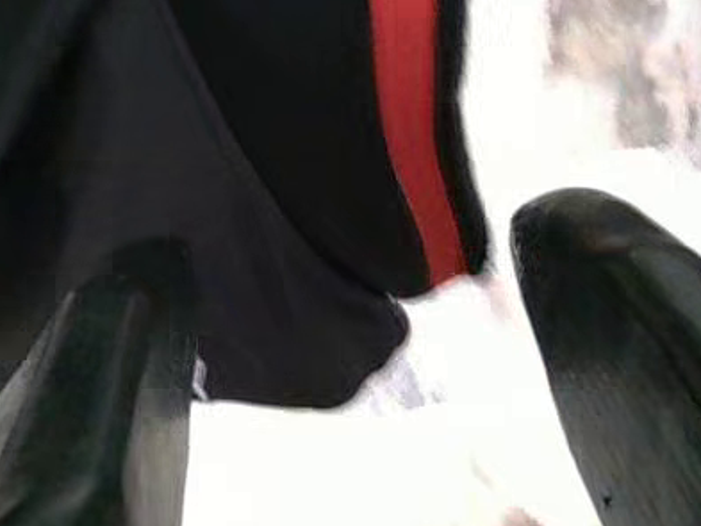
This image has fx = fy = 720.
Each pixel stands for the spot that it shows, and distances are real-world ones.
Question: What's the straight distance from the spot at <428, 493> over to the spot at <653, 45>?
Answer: Straight line: 81.0 centimetres.

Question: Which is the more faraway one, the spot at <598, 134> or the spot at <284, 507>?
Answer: That's the spot at <598, 134>.

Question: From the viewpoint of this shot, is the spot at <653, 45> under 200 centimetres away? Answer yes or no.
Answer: Yes.

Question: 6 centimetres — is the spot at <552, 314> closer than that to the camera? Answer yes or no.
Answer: No.

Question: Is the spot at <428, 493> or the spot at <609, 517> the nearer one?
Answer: The spot at <609, 517>, by the look of it.

